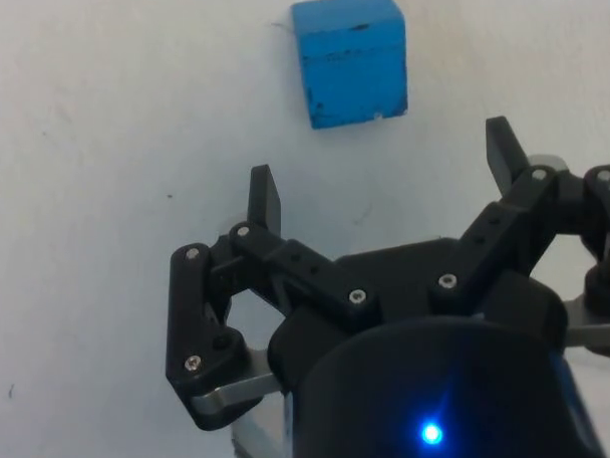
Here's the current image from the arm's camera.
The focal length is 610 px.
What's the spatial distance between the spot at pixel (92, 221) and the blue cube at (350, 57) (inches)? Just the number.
7.8
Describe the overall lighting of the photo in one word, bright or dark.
Bright
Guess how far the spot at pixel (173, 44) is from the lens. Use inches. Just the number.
13.1
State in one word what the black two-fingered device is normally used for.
Gripping
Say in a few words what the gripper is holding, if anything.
Nothing, it is empty
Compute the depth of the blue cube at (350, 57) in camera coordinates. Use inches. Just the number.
11.4
